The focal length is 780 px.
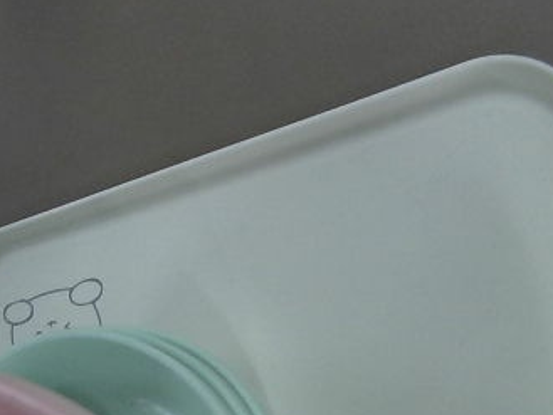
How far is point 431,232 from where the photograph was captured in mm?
319

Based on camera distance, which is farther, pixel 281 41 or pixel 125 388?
pixel 281 41

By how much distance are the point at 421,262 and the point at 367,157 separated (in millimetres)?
49

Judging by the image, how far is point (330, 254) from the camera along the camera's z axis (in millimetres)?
330

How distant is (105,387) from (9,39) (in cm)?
20.6

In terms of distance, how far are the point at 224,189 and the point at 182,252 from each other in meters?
0.04

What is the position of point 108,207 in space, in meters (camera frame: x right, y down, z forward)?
(-0.080, 0.000, 0.365)

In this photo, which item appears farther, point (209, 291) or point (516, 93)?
point (209, 291)

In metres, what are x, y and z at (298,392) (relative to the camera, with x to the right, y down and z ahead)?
(0.009, 0.078, 0.326)

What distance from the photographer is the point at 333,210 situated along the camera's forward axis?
1.092ft

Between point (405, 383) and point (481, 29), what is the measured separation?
0.471 feet

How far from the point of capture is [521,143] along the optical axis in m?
0.31

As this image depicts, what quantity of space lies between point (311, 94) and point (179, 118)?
6.3 centimetres

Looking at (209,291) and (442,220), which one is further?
(209,291)

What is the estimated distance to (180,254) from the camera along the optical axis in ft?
1.16

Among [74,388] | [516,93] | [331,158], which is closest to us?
[74,388]

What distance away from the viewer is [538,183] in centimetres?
31.0

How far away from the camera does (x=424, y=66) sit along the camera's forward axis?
0.33 metres

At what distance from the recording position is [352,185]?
0.33m

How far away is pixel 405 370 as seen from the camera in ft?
1.03

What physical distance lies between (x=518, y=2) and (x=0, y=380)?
244 millimetres

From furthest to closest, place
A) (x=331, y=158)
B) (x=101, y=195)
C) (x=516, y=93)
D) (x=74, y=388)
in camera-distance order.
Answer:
1. (x=101, y=195)
2. (x=331, y=158)
3. (x=516, y=93)
4. (x=74, y=388)

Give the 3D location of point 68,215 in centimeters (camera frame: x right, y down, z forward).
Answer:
(-10.1, 0.4, 37.0)
